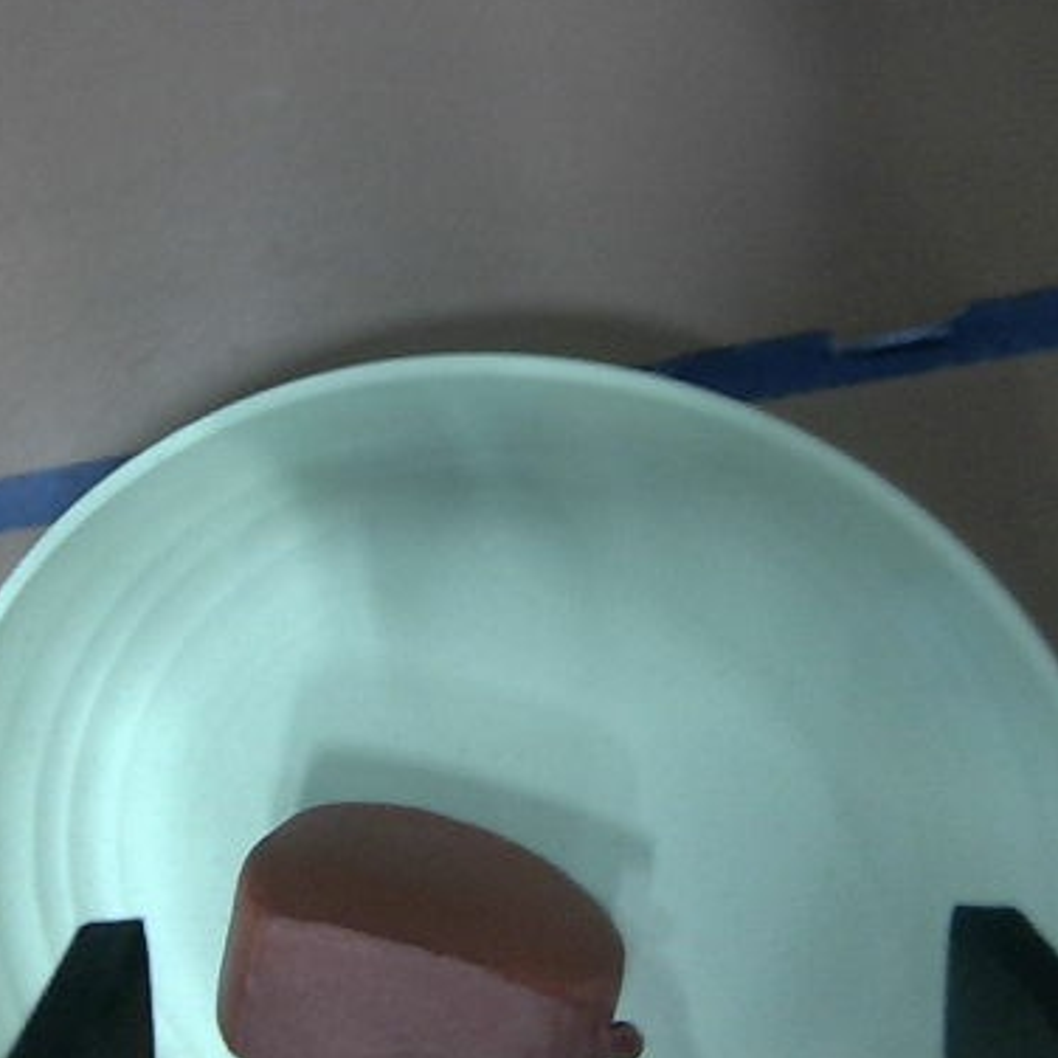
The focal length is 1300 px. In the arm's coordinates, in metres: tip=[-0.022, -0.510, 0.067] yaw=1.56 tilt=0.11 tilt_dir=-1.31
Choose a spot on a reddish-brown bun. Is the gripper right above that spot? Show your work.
Reddish-brown bun: pixel (423, 969)
Going straight down, the gripper lands at: (553, 756)
Offset right in the image ≈ -0.018 m
Offset up in the image ≈ -0.017 m
Image right, in the arm's axes = (cos(yaw), sin(yaw)) = (cos(1.56), sin(1.56)) = (0.011, 1.000)
Image up, in the arm's axes = (-sin(yaw), cos(yaw)) = (-1.000, 0.011)
Move = offset right × image right + offset up × image up = -0.018 × (0.011, 1.000) + (-0.017) × (-1.000, 0.011) = (0.017, -0.018) m
Target = tip + move = (-0.022, -0.510) + (0.017, -0.018) = (-0.005, -0.528) m
Distance to move = √(0.017² + (-0.018)²) = 0.025 m
Lined up (within 0.02 m)? 0.025 ≥ 0.02, so no
